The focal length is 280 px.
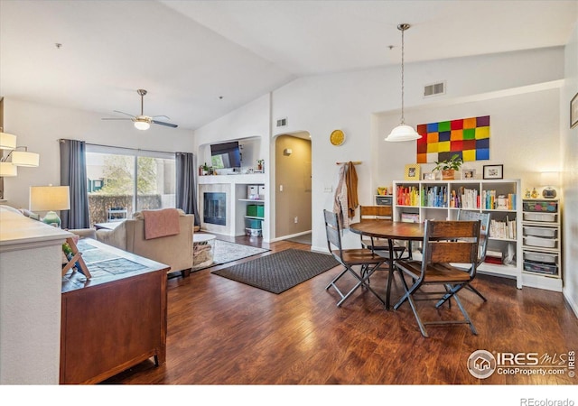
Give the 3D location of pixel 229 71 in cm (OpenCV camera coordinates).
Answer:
(-101, -224, 471)

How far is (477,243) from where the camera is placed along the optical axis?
212 centimetres

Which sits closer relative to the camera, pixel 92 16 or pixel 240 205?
pixel 92 16

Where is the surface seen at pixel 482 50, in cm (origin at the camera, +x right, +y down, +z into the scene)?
(226, -179, 323)

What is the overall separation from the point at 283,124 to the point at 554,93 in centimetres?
395

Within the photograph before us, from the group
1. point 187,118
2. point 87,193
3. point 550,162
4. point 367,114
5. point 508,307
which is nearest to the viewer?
point 508,307

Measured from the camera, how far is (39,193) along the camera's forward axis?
3.28m

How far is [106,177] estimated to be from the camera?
5945 mm

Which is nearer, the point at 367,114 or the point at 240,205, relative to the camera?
the point at 367,114

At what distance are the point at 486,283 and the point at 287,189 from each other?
13.0 feet

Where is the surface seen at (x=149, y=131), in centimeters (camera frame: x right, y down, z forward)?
(-331, -170, 655)

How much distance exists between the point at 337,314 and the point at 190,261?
2017 mm

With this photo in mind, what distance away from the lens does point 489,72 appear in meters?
3.42

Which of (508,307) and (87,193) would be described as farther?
(87,193)

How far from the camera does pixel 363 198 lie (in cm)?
455

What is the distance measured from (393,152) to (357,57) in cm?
154

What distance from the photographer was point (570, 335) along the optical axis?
2139mm

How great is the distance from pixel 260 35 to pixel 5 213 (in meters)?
3.22

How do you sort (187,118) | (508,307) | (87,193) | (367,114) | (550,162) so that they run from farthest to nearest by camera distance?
(187,118), (87,193), (367,114), (550,162), (508,307)

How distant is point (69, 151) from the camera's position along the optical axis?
17.1 ft

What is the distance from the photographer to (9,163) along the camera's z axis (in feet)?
11.3

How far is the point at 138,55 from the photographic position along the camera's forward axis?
3.84 m

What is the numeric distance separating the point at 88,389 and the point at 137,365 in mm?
810
